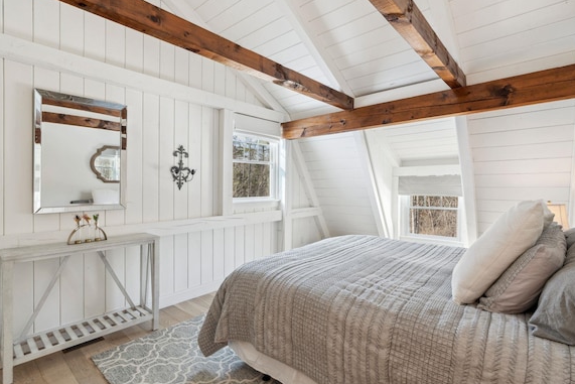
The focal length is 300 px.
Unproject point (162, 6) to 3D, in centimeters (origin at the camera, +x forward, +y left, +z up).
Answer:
(289, 121, 179)

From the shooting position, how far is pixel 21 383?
177 cm

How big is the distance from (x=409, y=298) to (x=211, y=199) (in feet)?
7.77

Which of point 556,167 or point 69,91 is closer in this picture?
point 69,91

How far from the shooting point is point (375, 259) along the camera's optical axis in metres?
2.06

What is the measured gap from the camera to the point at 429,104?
109 inches

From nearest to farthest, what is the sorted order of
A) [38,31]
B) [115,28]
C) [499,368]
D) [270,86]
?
[499,368], [38,31], [115,28], [270,86]

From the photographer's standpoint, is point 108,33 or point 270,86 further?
point 270,86

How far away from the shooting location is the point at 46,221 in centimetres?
217

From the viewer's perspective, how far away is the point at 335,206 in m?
4.54

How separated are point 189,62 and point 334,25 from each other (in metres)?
1.44

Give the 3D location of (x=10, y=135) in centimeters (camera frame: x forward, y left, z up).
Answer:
(200, 186, 38)

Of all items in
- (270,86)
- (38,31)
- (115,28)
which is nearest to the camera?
(38,31)

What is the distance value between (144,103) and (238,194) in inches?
56.3

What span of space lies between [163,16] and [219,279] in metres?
2.60

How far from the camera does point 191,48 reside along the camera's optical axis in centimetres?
194

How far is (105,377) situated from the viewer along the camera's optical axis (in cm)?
183

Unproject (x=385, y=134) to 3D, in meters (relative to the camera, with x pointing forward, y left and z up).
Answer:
(3.69, -1.18, 0.69)

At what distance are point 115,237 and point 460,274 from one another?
237 centimetres

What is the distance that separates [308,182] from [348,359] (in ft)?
10.7

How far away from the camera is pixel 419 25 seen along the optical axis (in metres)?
1.80

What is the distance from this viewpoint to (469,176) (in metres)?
3.09

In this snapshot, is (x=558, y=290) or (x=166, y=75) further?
(x=166, y=75)
